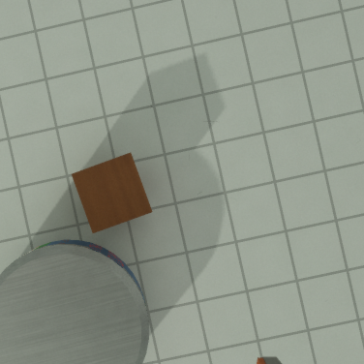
Estimate how far from the lens the can at pixel (x=65, y=327) is.
A. 15.1 inches
B. 8.1 inches
C. 28.0 inches
B.
Quick one: depth of the spot at (x=313, y=1)?
A. 3.2 inches
B. 4.7 inches
C. 7.0 inches
D. 10.4 inches
D.
Could you estimate how far the cube at pixel (x=112, y=193) is from the camera?
A. 5.0 inches
B. 14.2 inches
C. 8.4 inches
C.
Along the viewing direction, how far away is the spot at (x=37, y=216)?
A. 24.0 inches
B. 15.0 inches
C. 9.4 inches
D. 5.9 inches
C.
Checking: how far is the spot at (x=286, y=22) from my camera right now?
A. 5.8 inches
B. 10.3 inches
B.
Estimate depth: the spot at (x=25, y=78).
A. 9.5 inches
B. 18.6 inches
C. 26.1 inches
D. 13.3 inches
A.
Can you tell me whether the spot at (x=110, y=326) or the spot at (x=290, y=351) is closer to the camera?
A. the spot at (x=290, y=351)
B. the spot at (x=110, y=326)
B.
